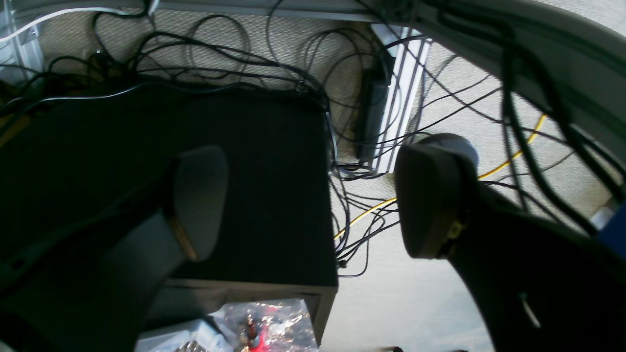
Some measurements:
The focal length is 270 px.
**Depth order question: does the black box @ (254,186) come after pixel (322,122) going away from the camera? Answer yes or no.**
No

**Depth order question: does pixel (330,62) come after pixel (359,149) going away from the camera? Answer yes or no.**
No

**Depth order question: does pixel (49,30) come after pixel (335,268) going away from the camera? Answer yes or no.**
Yes

**What's the depth of pixel (213,80) in this frame?**
Close to 60.3 cm.

**From the camera, how far is pixel (73,67)?**
The depth is 58.5 cm.

**Now find how far the black box @ (254,186) is from pixel (330,62).**
Just about 36.6 cm.

